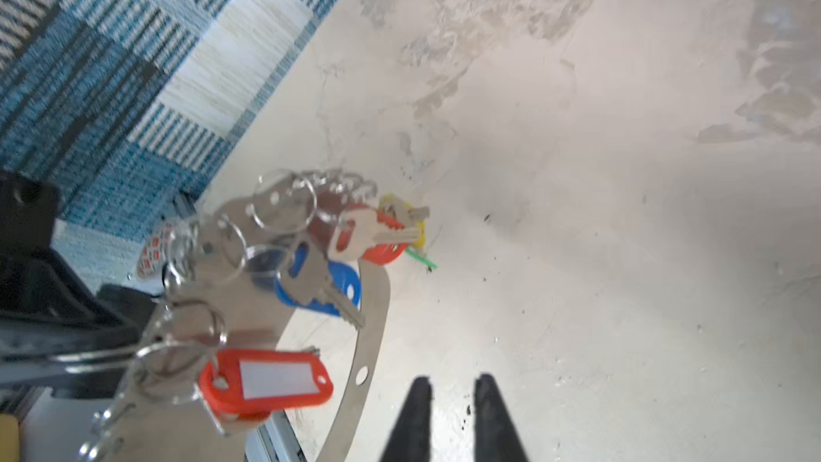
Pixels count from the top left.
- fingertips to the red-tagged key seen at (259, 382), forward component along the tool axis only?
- around 26 millimetres
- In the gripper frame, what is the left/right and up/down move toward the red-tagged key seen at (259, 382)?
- left by 62 millimetres, then down by 27 millimetres
